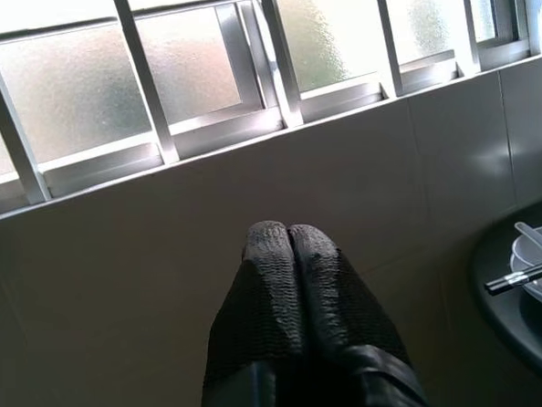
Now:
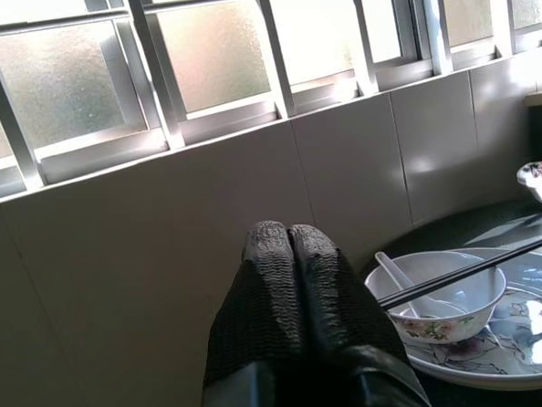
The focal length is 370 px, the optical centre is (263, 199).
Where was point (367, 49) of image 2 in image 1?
[470, 27]
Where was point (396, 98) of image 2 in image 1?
[504, 76]
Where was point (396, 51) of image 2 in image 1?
[491, 32]
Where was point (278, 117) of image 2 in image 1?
[384, 97]
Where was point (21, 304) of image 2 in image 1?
[166, 272]
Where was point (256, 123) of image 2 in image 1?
[365, 103]
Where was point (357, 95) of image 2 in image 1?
[456, 76]
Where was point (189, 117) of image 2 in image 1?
[302, 96]
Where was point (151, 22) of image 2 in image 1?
[274, 4]
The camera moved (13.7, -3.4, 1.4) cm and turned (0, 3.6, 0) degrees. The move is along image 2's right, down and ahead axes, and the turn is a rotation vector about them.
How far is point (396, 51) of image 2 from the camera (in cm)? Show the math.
Same point in image 1: (491, 32)
Lens distortion: small
With the camera's turn undone = (491, 32) rotated by (0, -3.6, 0) degrees = (460, 38)
Disparity in x = 460 − 396 = 64 px
Pixels from centre = 460 − 263 = 197 px
Depth = (focal length × move right − pixels from centre × move ahead) / disparity = (370 × 13.7 − 197 × 1.4) / 64 = (5069 − 275.8) / 64 = 4793.2 / 64 = 74.9 cm
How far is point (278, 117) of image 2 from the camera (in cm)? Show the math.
Same point in image 1: (384, 97)
Lens distortion: small
With the camera's turn undone = (384, 97) rotated by (0, -3.6, 0) degrees = (359, 99)
Disparity in x = 359 − 278 = 81 px
Pixels from centre = 359 − 263 = 96 px
Depth = (focal length × move right − pixels from centre × move ahead) / disparity = (370 × 13.7 − 96 × 1.4) / 81 = (5069 − 134.4) / 81 = 4934.6 / 81 = 60.9 cm
